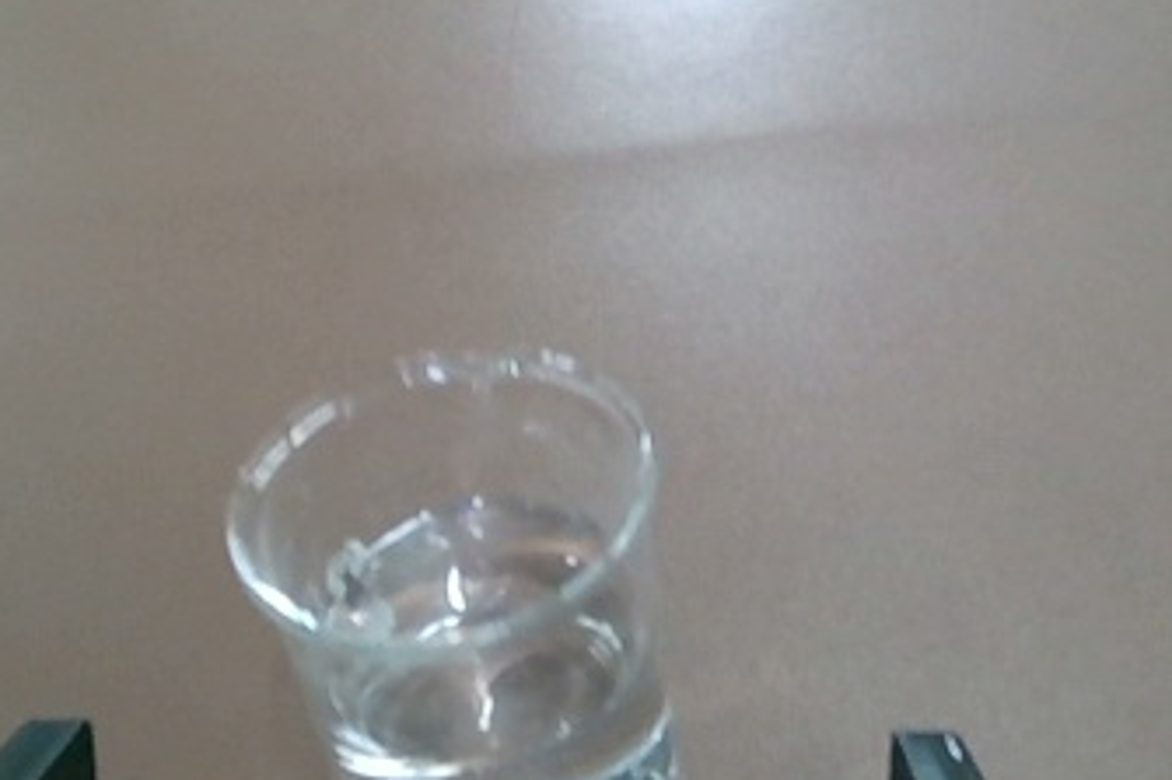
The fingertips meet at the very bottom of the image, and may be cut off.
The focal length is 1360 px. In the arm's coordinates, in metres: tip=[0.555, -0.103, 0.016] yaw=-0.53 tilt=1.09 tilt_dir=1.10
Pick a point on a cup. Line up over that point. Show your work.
Cup: at (439, 529)
Spot straight below the gripper: (503, 757)
Error right in the picture ≈ -0.014 m
Error up in the picture ≈ 0.049 m
Picture right, in the arm's axes = (cos(yaw), sin(yaw)) = (cos(-0.53), sin(-0.53)) = (0.863, -0.506)
Picture up, in the arm's axes = (-sin(yaw), cos(yaw)) = (0.506, 0.863)
Move = error right × picture right + error up × picture up = -0.014 × (0.863, -0.506) + 0.049 × (0.506, 0.863) = (0.013, 0.049) m
New position = tip + move = (0.555, -0.103) + (0.013, 0.049) = (0.568, -0.054) m
Distance to move = √(0.013² + 0.049²) = 0.051 m
Lined up already (within 0.02 m)? 0.051 ≥ 0.02, so no
